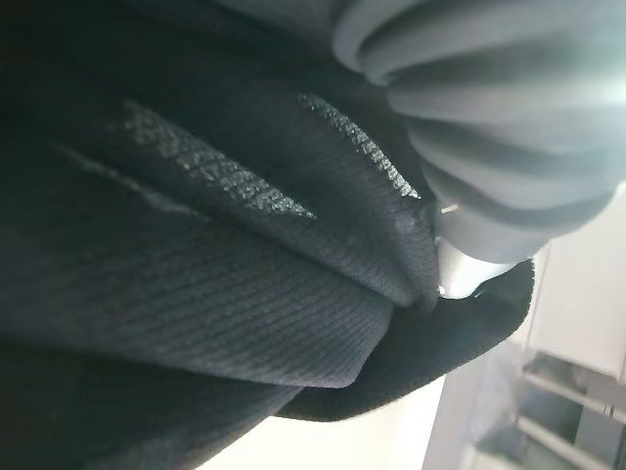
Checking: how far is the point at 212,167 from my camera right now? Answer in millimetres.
I'd estimate 55 mm.
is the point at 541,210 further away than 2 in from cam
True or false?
True
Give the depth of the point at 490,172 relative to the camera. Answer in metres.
Roughly 0.07 m from the viewpoint.
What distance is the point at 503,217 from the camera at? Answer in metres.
Somewhere near 0.07 m.
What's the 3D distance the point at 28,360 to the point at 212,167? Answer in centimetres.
It's about 4 cm.
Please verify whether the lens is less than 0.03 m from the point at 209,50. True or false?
False
